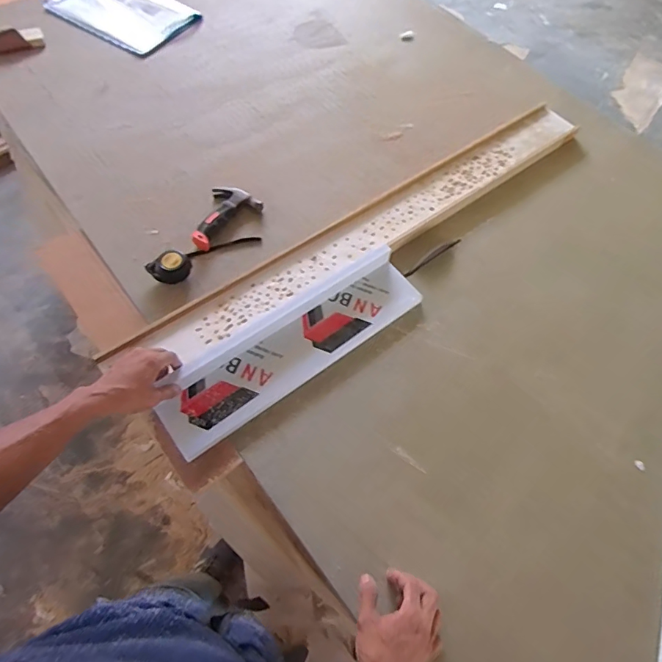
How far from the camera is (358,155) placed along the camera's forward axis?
102.3 cm

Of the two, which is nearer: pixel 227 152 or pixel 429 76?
pixel 227 152

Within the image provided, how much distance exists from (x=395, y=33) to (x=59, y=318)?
138.9cm

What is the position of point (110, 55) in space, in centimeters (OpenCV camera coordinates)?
(-54.2, -67.7, 112.9)

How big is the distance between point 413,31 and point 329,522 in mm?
1293

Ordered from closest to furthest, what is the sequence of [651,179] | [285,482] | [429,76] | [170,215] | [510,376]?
[285,482] < [510,376] < [170,215] < [651,179] < [429,76]

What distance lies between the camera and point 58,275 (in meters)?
0.856

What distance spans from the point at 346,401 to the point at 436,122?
718mm

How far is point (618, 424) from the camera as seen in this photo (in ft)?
2.516

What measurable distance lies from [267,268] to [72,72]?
2.409ft

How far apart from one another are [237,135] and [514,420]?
82.7 cm

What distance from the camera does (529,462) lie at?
0.715 meters

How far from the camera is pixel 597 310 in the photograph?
0.889 metres

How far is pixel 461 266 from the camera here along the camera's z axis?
0.903 metres

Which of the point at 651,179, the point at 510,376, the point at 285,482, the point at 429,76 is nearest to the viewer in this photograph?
the point at 285,482

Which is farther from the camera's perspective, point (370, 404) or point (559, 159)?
point (559, 159)

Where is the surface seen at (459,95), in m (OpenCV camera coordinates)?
(0.317, -0.579, 1.131)

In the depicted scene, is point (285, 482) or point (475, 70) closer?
point (285, 482)

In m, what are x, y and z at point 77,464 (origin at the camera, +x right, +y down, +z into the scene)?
(-0.776, 0.407, 1.406)

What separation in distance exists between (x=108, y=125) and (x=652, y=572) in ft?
4.205

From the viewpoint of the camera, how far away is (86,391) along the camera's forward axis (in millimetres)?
580

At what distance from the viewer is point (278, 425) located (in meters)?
0.728

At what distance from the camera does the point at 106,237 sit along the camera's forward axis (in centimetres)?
89.2
